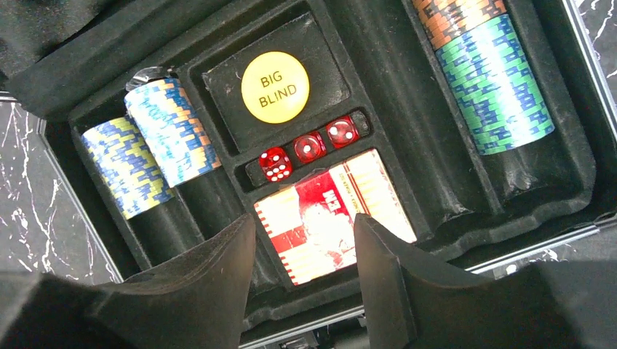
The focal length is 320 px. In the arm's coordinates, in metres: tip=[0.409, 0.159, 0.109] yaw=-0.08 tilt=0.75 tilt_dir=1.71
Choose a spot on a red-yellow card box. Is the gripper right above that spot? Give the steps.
Red-yellow card box: pixel (331, 214)
Spot straight below the gripper: (323, 193)
Gap right in the image ≈ 0.005 m
Gap up in the image ≈ -0.015 m
Image right, in the arm's axes = (cos(yaw), sin(yaw)) = (cos(-0.08), sin(-0.08)) = (0.997, -0.080)
Image up, in the arm's axes = (-sin(yaw), cos(yaw)) = (0.080, 0.997)
Move = gap right * image right + gap up * image up = 0.005 * (0.997, -0.080) + (-0.015) * (0.080, 0.997) = (0.004, -0.015) m
New position = tip + move = (0.409, 0.159) + (0.004, -0.015) = (0.413, 0.144) m
Distance to move = sqrt(0.004^2 + (-0.015)^2) = 0.016 m
Lined up (within 0.02 m)? 0.016 < 0.02, so yes
